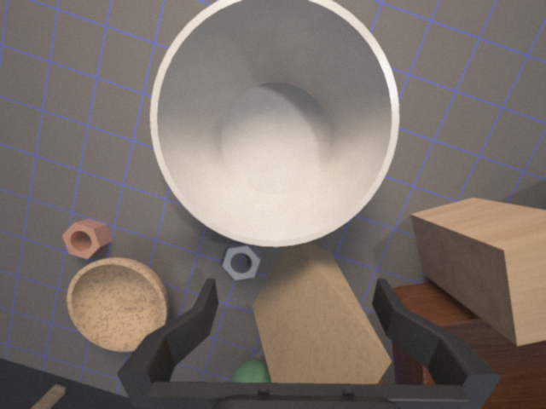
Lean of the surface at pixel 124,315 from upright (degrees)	55°
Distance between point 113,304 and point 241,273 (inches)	5.7 in
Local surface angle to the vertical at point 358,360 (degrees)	19°
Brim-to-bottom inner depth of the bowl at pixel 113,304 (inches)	1.1 in
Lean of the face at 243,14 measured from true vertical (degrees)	6°
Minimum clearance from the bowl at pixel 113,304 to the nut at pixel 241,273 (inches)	2.3 in
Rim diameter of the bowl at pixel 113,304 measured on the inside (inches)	3.4 in
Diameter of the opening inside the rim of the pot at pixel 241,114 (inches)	5.6 in
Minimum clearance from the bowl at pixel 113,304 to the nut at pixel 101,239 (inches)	0.4 in
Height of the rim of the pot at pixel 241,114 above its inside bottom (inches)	3.0 in
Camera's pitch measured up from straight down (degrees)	10°
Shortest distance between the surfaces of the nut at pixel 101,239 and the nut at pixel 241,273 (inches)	4.7 in
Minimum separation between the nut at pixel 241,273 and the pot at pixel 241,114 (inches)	1.4 in
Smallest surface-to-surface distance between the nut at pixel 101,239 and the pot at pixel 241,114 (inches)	4.8 in
